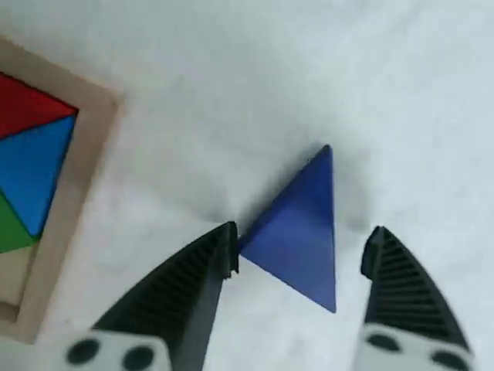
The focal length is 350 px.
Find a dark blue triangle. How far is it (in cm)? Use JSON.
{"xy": [290, 239], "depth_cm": 11.3}
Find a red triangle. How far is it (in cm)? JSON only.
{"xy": [26, 108], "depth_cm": 10.0}
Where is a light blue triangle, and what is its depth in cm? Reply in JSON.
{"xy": [33, 154], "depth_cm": 10.6}
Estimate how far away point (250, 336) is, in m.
0.150
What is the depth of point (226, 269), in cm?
11.8
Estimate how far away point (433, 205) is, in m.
0.118
